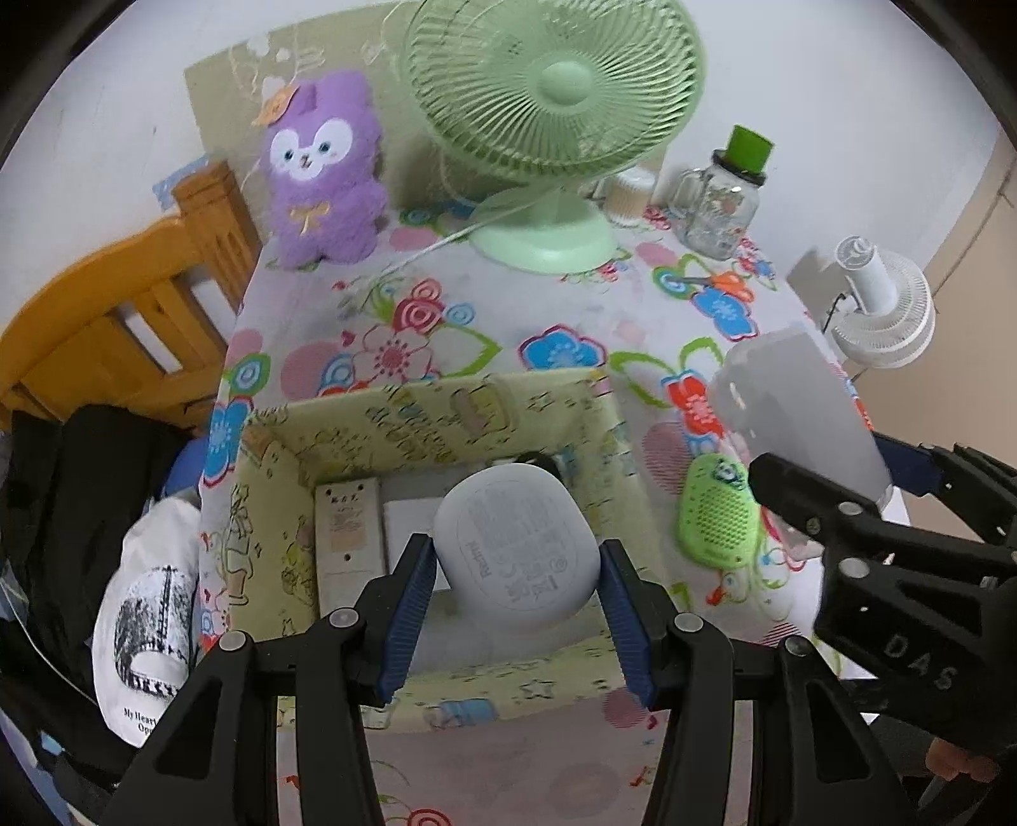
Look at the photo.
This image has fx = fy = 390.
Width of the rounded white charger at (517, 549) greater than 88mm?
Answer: no
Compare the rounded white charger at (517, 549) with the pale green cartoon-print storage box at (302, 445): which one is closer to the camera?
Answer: the rounded white charger
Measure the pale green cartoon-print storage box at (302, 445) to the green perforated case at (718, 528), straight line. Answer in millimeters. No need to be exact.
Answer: 286mm
